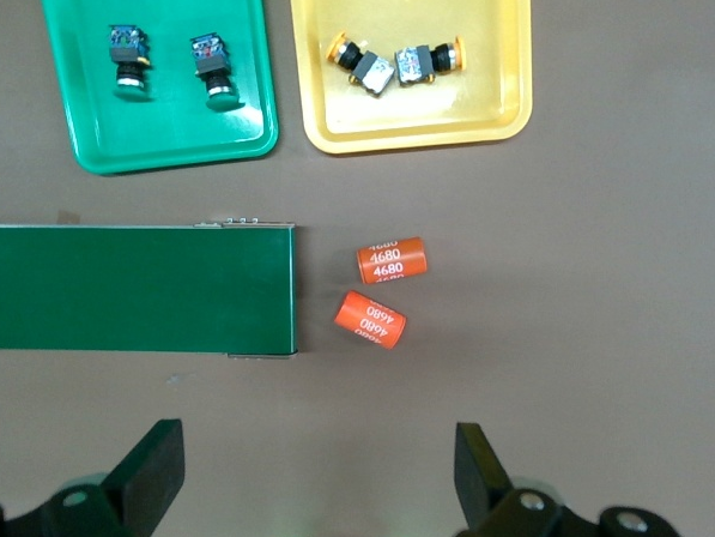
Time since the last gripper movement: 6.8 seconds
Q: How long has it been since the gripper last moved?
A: It has been 6.8 seconds since the gripper last moved.
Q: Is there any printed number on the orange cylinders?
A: Yes, there is
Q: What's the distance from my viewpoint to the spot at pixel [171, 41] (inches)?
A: The camera is 21.7 inches from the spot at pixel [171, 41].
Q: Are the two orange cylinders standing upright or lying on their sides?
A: They are lying on their sides.
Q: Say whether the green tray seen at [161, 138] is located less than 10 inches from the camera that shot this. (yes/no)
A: No.
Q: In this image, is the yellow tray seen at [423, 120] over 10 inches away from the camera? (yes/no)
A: Yes.
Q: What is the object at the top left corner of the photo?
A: A green tray
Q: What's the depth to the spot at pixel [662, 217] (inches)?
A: Around 22.6 inches.
